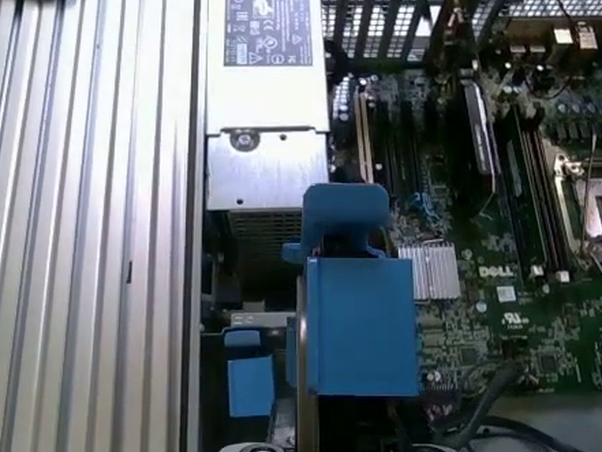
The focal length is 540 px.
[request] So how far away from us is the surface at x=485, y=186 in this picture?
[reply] ~37.5cm
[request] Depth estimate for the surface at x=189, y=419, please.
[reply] ~22.4cm
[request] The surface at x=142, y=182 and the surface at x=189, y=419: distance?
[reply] ~26.9cm
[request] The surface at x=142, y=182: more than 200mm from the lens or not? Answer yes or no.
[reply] yes
